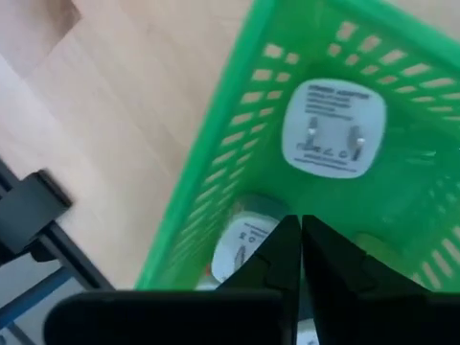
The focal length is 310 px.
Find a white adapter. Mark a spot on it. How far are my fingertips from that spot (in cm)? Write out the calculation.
Where the fingertips would meet: at (299, 226), depth ≈ 10.9 cm
White adapter: at (334, 129), depth ≈ 9.1 cm
Forward = object depth - fingertip depth = 9.1 - 10.9 = -1.8 cm
Right of the fingertips ≈ 0.9 cm
Down from the fingertips ≈ -3.1 cm
Distance = √(forward² + right² + down²) = √((-1.8)² + 0.9² + (-3.1)²) = 3.7 cm
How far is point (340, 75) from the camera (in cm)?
11.4
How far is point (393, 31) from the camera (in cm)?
6.5
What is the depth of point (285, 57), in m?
0.098
